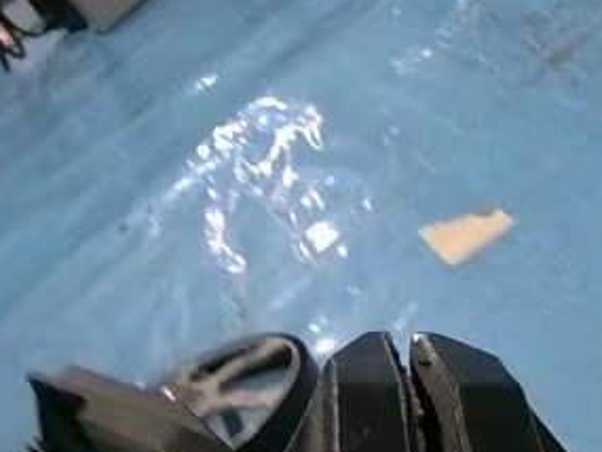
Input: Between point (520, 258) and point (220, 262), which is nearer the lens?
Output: Point (520, 258).
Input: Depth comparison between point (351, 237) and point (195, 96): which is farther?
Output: Point (195, 96).
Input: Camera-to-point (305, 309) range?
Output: 305 mm.
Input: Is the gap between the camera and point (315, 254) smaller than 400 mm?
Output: Yes.
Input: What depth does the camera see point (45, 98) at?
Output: 816 mm.
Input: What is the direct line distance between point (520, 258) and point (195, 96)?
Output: 323 mm.
